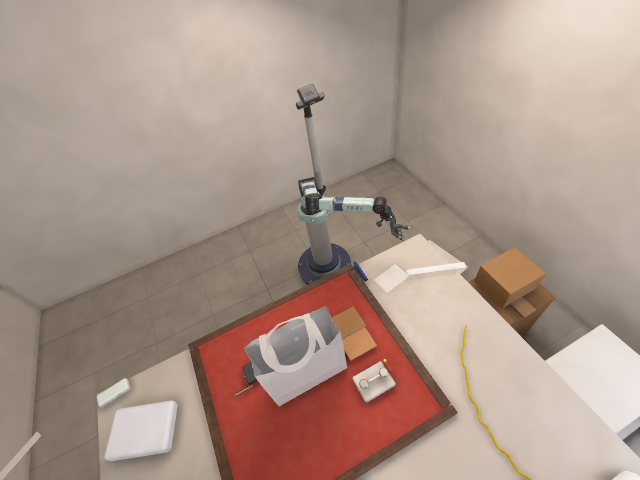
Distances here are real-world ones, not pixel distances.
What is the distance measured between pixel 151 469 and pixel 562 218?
2.776m

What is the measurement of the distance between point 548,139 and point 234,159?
93.33 inches

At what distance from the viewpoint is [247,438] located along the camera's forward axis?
1575mm

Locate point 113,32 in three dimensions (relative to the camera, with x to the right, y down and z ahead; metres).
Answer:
(-1.259, -1.265, 2.061)

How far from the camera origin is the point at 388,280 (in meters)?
2.030

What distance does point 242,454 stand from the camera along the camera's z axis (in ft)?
5.040

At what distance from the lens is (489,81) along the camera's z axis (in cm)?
232.8

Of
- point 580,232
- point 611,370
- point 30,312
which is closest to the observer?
point 611,370

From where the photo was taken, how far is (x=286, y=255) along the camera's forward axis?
10.523 feet

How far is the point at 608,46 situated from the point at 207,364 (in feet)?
8.459

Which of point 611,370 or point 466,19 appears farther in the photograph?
point 466,19

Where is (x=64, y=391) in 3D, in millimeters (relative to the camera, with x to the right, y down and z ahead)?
(-1983, 1176, 2623)

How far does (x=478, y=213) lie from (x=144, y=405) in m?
2.848

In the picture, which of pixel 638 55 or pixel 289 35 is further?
pixel 289 35

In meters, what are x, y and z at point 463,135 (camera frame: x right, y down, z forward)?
(1.176, -0.857, 2.771)

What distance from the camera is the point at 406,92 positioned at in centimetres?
321.0

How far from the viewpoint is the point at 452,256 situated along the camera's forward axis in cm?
295.1

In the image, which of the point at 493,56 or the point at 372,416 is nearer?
the point at 372,416

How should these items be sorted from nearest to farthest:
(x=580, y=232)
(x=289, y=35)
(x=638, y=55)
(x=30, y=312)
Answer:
(x=638, y=55), (x=580, y=232), (x=289, y=35), (x=30, y=312)

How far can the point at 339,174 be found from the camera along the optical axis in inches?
146.54

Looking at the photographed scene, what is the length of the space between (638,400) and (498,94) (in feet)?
6.339

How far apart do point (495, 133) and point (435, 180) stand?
94.5 cm

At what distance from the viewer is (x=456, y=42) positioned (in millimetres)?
2440
